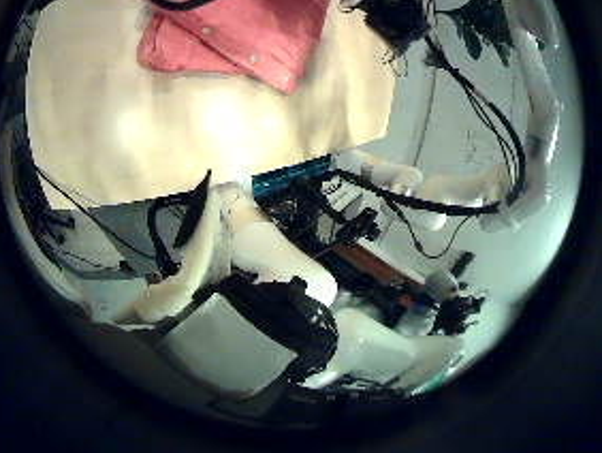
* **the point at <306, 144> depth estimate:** 0.39 m
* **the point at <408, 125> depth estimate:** 0.91 m
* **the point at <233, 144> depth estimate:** 0.26 m
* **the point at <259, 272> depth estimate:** 0.25 m
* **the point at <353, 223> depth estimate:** 0.40 m
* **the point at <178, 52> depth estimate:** 0.08 m
